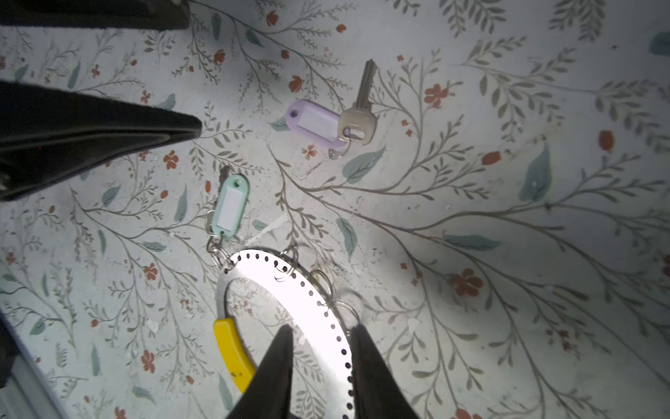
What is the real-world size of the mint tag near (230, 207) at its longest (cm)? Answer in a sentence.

Tip to tip, the mint tag near (230, 207) measures about 4.9 centimetres.

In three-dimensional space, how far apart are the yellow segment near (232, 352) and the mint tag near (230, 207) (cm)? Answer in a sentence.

The estimated distance from the mint tag near (230, 207) to the yellow segment near (232, 352) is 10.3 centimetres.

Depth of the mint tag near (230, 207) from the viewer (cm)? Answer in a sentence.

The camera sees the mint tag near (230, 207) at a depth of 18.4 centimetres.

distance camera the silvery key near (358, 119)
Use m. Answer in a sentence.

The silvery key near (358, 119) lies at roughly 0.155 metres from the camera.

